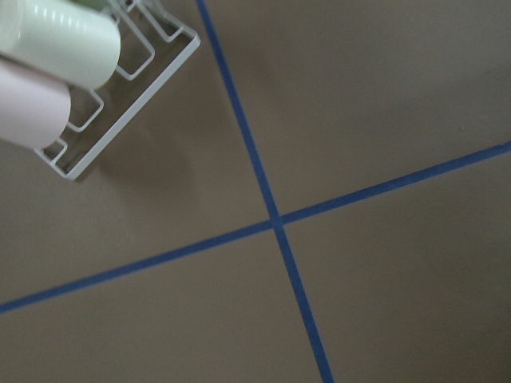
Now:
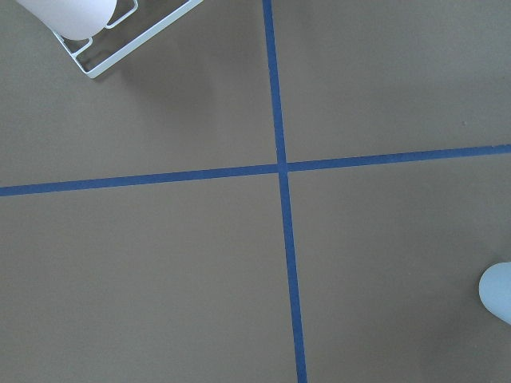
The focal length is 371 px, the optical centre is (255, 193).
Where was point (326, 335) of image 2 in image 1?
out of view
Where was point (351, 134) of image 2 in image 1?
[340, 170]
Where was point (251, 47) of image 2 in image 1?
[218, 112]
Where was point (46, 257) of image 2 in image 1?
[49, 375]
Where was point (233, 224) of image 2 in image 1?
[237, 296]
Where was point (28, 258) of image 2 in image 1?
[31, 379]
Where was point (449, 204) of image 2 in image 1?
[471, 219]
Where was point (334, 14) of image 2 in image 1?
[293, 60]
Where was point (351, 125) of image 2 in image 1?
[338, 161]
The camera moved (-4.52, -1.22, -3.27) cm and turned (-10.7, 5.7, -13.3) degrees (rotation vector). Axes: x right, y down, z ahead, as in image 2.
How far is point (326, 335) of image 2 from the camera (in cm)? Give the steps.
Same point in image 1: out of view, so can't triangulate
Estimated depth ≈ 39.2 cm
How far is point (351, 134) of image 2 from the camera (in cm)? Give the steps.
Same point in image 1: (340, 170)
Lens distortion: small
Without the rotation = (340, 170) rotated by (10.7, -5.7, 13.3) degrees = (315, 117)
Parallax in x = 315 − 351 = -36 px
Pixels from centre = 315 − 255 = 60 px
Depth = (focal length × move right − pixels from centre × move ahead) ÷ parallax = (371 × (-4.52) − 60 × (-3.27)) ÷ (-36) = (-1676.92 − (-196.2)) ÷ (-36) = -1480.72 ÷ (-36) = 41.1 cm
